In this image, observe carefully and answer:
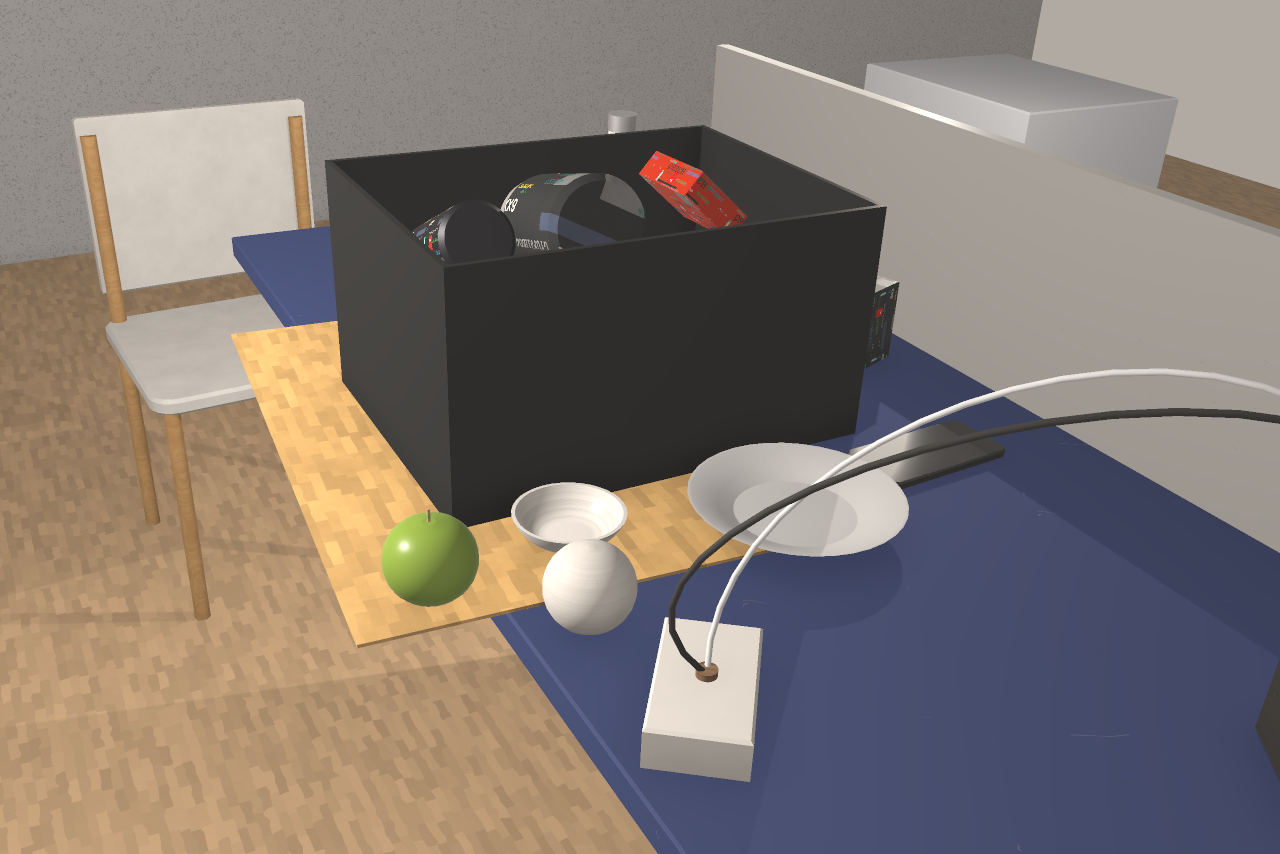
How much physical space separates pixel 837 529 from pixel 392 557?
358mm

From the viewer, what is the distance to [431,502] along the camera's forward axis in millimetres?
994

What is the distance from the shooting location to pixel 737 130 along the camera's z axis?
178.8 cm

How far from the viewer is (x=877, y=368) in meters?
1.276

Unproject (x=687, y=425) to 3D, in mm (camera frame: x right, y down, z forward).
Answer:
(40, -1, 1029)

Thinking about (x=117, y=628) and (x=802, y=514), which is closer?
(x=802, y=514)

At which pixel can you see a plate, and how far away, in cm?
(816, 520), 98.6 cm

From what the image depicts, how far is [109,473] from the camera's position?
8.939ft

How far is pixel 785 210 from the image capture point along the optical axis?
1.156m

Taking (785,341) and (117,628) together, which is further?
(117,628)

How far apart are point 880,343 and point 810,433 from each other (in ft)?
0.721

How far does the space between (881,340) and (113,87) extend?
3.314 metres

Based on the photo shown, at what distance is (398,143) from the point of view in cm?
439.7

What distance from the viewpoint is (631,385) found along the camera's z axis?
98.2 centimetres

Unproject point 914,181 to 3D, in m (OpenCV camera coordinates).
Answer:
(0.334, -0.299, 1.472)

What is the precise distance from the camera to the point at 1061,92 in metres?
2.828

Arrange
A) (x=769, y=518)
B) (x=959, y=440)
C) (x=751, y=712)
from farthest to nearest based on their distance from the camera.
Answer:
(x=769, y=518) → (x=751, y=712) → (x=959, y=440)

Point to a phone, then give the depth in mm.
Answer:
(933,460), 1083 mm

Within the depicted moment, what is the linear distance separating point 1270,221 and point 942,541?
458.0 centimetres
